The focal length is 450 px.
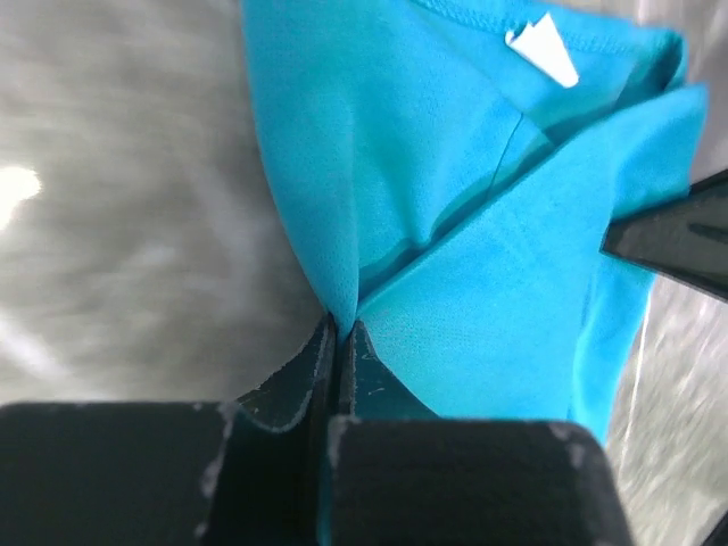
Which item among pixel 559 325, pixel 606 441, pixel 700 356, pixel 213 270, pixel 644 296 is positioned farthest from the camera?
pixel 700 356

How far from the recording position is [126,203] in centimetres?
11.4

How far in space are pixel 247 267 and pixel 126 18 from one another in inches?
2.70

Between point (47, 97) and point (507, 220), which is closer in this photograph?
point (47, 97)

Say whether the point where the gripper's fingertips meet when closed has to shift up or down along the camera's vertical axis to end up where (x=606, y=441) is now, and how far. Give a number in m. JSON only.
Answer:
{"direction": "down", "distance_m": 0.087}

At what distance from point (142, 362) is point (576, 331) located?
183mm

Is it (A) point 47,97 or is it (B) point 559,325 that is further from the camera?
(B) point 559,325

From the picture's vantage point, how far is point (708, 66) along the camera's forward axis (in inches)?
8.75

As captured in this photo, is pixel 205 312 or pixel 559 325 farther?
pixel 559 325

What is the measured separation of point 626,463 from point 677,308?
112 millimetres

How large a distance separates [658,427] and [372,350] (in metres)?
0.298

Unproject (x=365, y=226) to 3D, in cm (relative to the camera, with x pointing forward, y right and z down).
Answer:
(14.6, 0.1, -1.6)

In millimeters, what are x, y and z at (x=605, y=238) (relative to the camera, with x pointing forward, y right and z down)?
(198, 109, -17)

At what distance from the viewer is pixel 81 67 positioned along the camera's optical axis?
10.2 cm

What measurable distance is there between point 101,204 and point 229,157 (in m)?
0.034

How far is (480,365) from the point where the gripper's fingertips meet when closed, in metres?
0.069

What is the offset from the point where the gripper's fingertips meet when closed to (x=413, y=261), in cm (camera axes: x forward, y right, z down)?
(0.9, 2.4, -2.3)

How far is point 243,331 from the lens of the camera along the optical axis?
0.456 ft

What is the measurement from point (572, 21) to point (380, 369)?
0.155 metres

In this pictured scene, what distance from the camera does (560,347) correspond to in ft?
0.677

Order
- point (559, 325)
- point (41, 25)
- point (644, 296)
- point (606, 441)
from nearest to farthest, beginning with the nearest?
point (41, 25), point (559, 325), point (644, 296), point (606, 441)

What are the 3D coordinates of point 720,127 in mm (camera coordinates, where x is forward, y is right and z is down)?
(244, 198, -82)

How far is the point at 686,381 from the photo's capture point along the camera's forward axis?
0.314 m

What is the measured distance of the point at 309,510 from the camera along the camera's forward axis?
2.53 inches

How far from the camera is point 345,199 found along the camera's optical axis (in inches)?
5.39

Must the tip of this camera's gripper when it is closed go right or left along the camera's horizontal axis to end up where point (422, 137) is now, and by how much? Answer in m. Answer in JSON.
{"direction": "right", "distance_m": 0.025}

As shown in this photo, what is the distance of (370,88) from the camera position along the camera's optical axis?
13.4 centimetres
